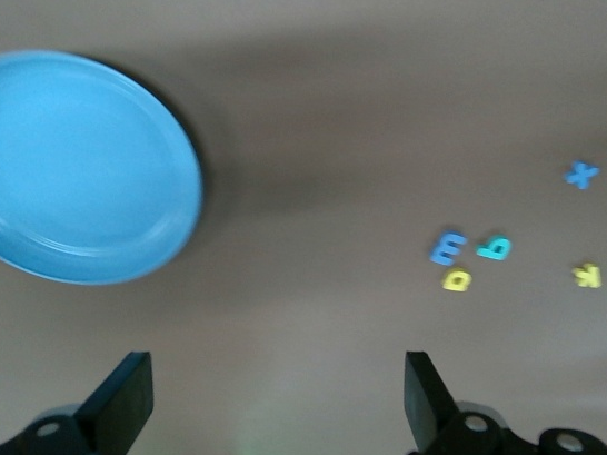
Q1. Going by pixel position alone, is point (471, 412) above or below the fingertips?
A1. below

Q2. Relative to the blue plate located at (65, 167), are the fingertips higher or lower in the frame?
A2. lower

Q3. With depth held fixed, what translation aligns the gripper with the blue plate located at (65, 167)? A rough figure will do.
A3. left: 19 cm; up: 7 cm

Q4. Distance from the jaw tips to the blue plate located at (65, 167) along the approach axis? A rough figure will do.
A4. 19 cm

